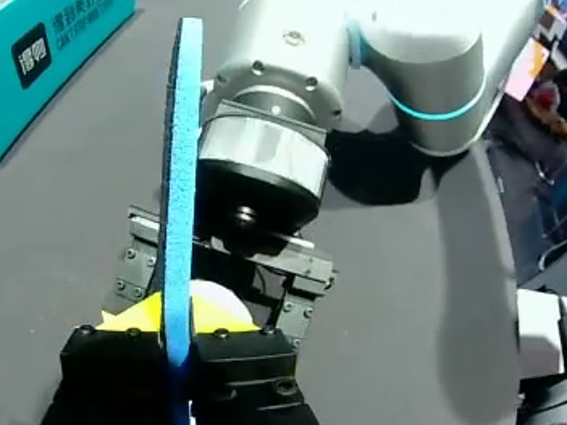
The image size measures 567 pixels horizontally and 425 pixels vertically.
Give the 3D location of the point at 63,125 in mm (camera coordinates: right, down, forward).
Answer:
(-229, -90, 298)

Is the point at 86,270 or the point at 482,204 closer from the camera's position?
the point at 86,270

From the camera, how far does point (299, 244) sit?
20.1 centimetres

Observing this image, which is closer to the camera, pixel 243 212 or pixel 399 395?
pixel 243 212

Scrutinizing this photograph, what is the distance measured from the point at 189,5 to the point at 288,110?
45.5 centimetres

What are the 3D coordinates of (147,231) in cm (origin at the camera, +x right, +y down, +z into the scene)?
(-8.1, 1.3, 19.4)

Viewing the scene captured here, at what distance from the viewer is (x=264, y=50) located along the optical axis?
0.198m

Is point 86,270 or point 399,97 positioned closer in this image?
point 86,270

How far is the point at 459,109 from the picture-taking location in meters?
0.244

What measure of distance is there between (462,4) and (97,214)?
0.334 metres

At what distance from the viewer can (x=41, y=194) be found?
0.827 ft

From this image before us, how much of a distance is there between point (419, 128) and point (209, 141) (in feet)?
0.703

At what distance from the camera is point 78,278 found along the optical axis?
228mm

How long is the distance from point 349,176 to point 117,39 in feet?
1.210

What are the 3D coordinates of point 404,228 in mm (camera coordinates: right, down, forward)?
(131, 19, 350)

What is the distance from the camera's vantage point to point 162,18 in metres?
0.459

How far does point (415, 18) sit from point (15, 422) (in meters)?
0.398

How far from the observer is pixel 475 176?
439 mm

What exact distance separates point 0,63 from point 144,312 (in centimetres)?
28.0

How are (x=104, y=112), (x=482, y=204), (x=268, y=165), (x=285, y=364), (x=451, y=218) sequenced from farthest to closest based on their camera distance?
(x=482, y=204) > (x=451, y=218) > (x=104, y=112) > (x=268, y=165) > (x=285, y=364)

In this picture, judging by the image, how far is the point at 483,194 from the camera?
1.391 ft

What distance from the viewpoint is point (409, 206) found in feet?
1.212

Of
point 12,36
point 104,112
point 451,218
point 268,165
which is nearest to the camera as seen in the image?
point 268,165
